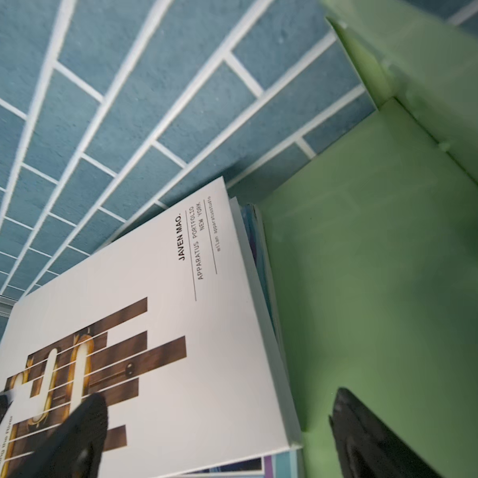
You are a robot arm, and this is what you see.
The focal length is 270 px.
How far forward is the book at x=148, y=327, measured from the fingertips along where the gripper points? Roughly is fine. 90 mm.
In the photo, does the book at x=148, y=327 appear to the left of the hand? (yes/no) Yes.
